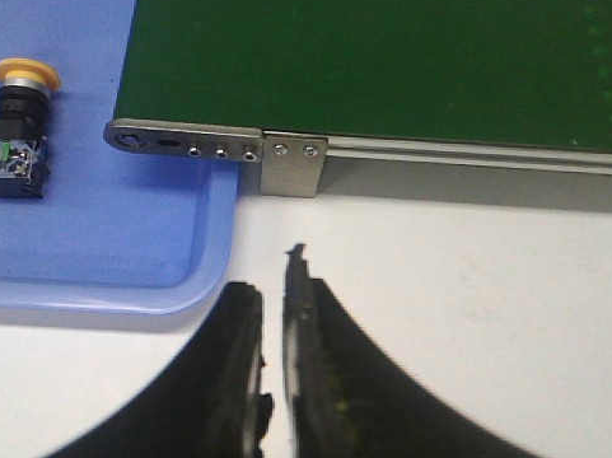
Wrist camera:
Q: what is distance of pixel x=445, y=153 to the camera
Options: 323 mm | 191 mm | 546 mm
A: 323 mm
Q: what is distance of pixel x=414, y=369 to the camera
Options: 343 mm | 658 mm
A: 343 mm
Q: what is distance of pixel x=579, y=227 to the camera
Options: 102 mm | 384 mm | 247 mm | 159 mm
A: 384 mm
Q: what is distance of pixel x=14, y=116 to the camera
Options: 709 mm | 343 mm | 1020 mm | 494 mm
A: 343 mm
